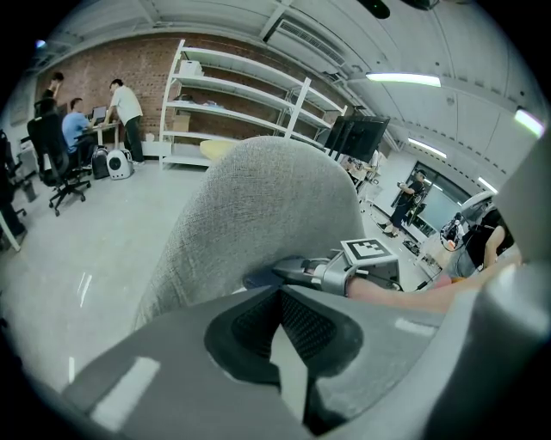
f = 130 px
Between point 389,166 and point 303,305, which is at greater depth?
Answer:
Point 389,166
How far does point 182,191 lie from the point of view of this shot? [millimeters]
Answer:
Roughly 1290mm
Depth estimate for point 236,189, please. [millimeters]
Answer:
Roughly 143mm
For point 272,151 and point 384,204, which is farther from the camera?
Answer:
Point 384,204
